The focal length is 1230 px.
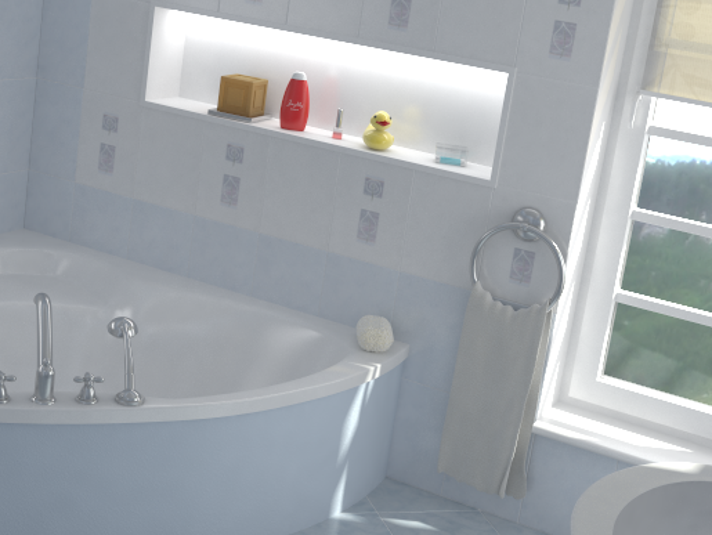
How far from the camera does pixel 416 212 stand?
3.71 metres

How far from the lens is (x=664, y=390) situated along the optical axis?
3685 mm

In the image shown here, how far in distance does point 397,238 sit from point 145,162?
0.95 metres

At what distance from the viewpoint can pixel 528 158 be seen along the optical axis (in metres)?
3.52

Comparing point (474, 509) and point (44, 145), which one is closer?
point (474, 509)

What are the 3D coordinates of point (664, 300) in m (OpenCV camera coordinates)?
(0.91, 0.10, 3.63)

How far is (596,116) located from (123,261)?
1.70 metres

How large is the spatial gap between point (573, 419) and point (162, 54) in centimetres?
179

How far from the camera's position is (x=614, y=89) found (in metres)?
3.55

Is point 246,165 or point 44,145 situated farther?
point 44,145

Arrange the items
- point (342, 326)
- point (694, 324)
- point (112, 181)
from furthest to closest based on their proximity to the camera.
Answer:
point (112, 181) > point (342, 326) > point (694, 324)

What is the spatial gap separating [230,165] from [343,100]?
426 millimetres

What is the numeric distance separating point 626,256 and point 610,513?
5.89 feet

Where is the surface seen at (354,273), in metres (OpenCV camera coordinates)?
(0.00, 0.02, 3.85)

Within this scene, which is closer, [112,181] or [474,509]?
[474,509]

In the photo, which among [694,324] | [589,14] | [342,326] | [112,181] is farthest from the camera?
[112,181]

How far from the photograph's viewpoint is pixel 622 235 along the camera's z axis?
364 cm

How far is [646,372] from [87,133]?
2021mm

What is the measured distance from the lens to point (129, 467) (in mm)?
3102

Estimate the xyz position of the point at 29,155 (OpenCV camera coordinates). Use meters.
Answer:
(-1.17, -0.40, 4.34)

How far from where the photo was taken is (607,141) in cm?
362

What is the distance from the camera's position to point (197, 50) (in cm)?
418

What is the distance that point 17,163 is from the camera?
14.1 ft
